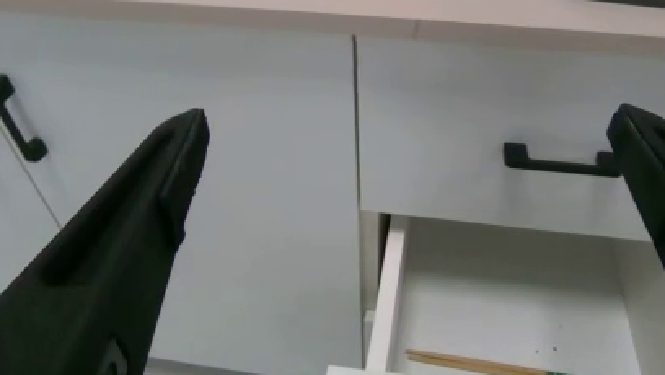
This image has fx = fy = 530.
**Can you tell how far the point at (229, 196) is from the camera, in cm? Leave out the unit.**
59.5

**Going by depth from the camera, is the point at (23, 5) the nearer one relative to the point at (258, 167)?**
yes

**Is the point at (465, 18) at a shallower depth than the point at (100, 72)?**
yes

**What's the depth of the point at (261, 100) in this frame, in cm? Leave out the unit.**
49.0

